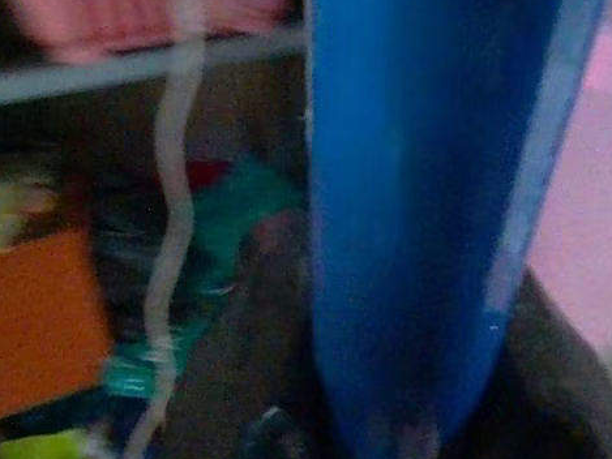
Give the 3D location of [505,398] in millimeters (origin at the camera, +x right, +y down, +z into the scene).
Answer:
(23, 19, 59)

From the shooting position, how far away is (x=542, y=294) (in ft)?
0.220

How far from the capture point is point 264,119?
0.898 meters

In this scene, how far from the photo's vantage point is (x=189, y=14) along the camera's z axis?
1.732 feet

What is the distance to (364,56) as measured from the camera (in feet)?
0.159

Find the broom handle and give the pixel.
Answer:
(437, 162)

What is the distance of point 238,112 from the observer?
884mm

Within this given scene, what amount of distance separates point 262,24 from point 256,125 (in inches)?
13.56

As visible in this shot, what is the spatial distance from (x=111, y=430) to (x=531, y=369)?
81.3cm

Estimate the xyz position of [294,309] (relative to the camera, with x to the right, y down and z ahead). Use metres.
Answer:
(-0.001, 0.009, 0.063)

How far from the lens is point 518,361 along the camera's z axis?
0.196 ft

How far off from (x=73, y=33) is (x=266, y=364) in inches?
20.99

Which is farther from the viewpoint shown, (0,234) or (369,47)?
(0,234)

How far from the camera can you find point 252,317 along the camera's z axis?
0.062 m

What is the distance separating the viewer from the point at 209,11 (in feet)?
1.744

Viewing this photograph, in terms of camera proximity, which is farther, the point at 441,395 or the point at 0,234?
the point at 0,234

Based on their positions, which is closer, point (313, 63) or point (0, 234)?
point (313, 63)

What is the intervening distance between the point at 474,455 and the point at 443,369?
17 mm
